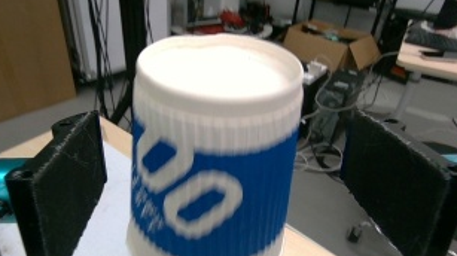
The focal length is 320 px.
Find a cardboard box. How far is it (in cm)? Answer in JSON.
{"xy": [343, 46], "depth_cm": 223.1}
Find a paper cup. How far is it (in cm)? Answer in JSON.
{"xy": [215, 253], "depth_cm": 12.0}
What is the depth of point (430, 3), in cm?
218.8
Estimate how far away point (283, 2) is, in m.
3.322
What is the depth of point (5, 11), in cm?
164.3
